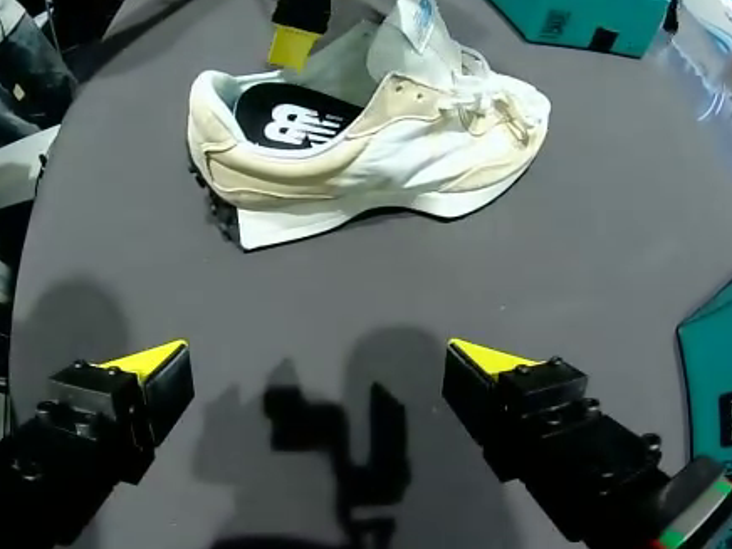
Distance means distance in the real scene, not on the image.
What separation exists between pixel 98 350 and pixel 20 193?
62.1cm

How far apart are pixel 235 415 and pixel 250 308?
7.5 centimetres

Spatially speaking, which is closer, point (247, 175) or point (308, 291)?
point (247, 175)

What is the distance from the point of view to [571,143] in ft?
1.03

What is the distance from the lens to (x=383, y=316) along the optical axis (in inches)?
9.50

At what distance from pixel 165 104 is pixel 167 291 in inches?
8.20

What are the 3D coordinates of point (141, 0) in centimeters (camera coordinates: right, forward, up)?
(-37.6, 38.4, 46.6)

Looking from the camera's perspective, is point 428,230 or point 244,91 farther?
point 428,230

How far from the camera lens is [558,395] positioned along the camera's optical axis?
7.6 centimetres

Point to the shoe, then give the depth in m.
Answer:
(368,146), 0.188 m

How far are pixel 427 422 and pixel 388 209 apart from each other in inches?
6.20

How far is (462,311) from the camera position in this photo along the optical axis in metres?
0.25

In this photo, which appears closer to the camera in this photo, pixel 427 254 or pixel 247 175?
pixel 247 175

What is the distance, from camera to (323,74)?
0.684 feet

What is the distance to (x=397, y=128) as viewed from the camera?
18.6cm

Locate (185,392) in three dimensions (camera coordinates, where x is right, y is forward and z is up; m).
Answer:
(-0.056, 0.100, -0.040)

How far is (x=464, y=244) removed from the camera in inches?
10.40

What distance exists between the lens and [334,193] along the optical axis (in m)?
0.22
